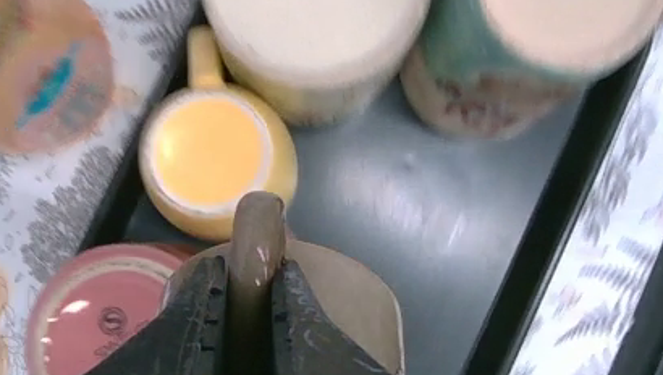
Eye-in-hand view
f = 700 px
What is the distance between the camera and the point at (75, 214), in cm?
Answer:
approximately 39.8 centimetres
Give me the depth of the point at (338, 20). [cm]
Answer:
approximately 30.3 centimetres
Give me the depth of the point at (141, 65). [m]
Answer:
approximately 0.407 metres
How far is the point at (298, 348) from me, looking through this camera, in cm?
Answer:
approximately 9.4 centimetres
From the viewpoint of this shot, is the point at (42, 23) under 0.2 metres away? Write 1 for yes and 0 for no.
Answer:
0
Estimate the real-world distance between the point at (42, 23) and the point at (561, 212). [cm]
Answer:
approximately 29.2 centimetres
